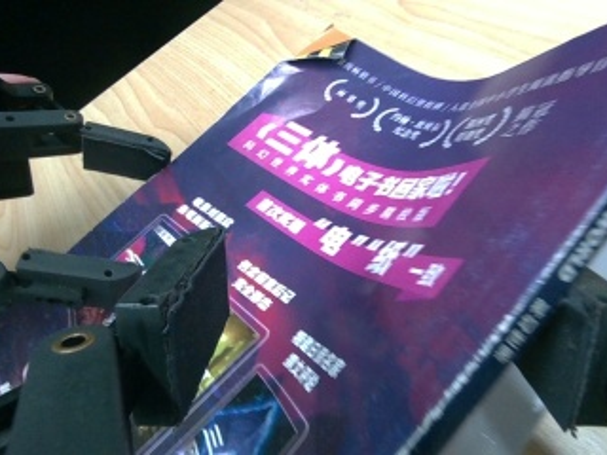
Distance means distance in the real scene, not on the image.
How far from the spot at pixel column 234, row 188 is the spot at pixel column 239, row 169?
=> 11mm
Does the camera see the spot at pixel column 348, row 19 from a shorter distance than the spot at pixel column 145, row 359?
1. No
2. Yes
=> 1
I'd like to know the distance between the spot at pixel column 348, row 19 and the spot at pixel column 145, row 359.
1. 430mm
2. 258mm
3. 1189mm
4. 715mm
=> 2
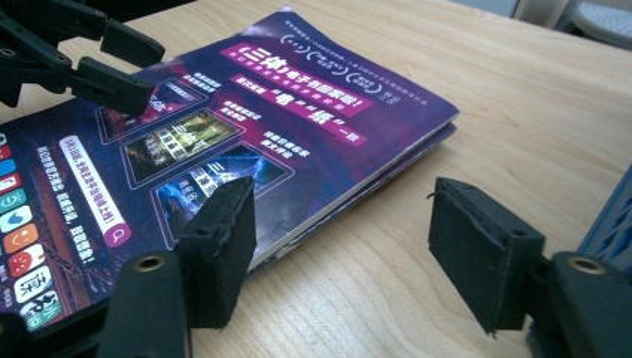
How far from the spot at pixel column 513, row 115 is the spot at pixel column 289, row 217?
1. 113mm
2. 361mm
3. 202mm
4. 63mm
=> 3
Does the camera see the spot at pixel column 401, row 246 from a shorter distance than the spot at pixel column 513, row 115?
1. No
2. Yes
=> 2
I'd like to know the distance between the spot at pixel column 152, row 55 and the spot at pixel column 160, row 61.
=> 10mm
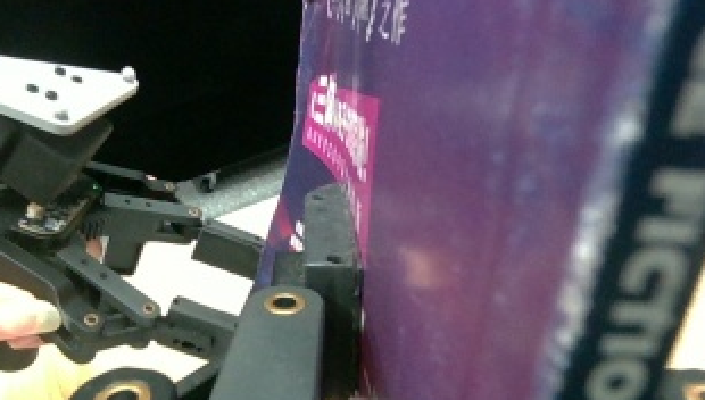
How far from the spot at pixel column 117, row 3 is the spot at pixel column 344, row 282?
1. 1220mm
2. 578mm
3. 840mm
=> 1
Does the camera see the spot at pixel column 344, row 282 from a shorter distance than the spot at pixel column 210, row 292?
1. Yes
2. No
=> 1
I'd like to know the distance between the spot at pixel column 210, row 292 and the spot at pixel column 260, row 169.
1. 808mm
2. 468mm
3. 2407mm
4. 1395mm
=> 4
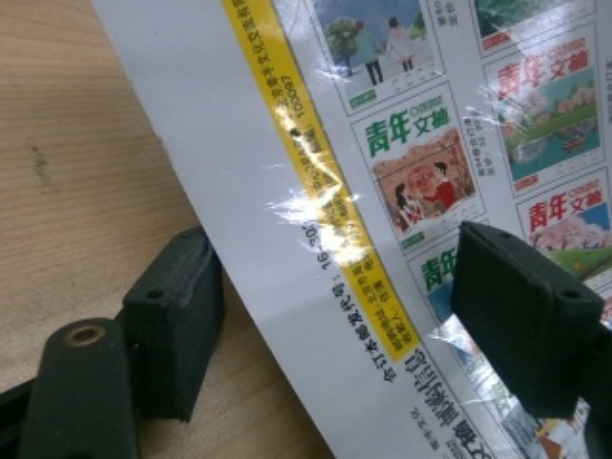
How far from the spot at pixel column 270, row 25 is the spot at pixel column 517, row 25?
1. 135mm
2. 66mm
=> 2
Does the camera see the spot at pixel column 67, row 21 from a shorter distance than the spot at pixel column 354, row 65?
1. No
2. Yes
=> 1
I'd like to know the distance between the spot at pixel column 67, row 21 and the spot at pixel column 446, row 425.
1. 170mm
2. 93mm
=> 1
